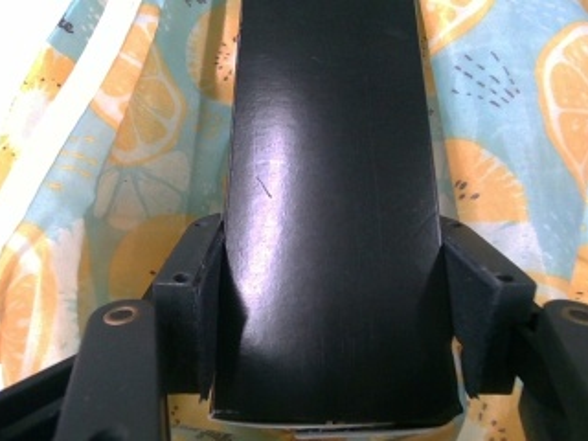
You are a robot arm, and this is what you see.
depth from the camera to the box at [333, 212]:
8.9 cm
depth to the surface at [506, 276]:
7.2 cm
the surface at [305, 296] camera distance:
8.4 cm
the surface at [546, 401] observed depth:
6.5 cm
